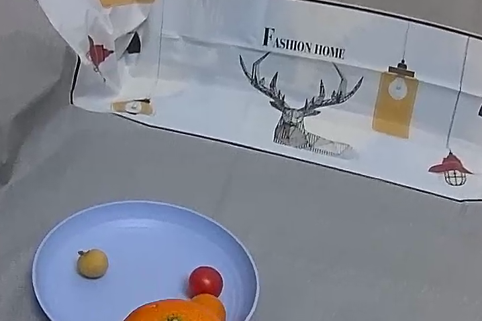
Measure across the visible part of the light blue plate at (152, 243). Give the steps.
Real size ≈ 19.4 cm
Edges: (32, 279), (253, 262)
Apparent size = sqrt((253 - 32)^2 + (279 - 262)^2) = 222 px
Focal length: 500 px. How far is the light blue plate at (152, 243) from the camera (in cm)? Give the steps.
Depth = focal length * real size / apparent size = 500 * 19.4 / 222 = 43.7 cm
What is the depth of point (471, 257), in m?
0.505
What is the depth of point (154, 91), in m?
0.754
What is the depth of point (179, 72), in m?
0.772
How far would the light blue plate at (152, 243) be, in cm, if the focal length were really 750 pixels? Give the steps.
Depth = focal length * real size / apparent size = 750 * 19.4 / 222 = 65.5 cm
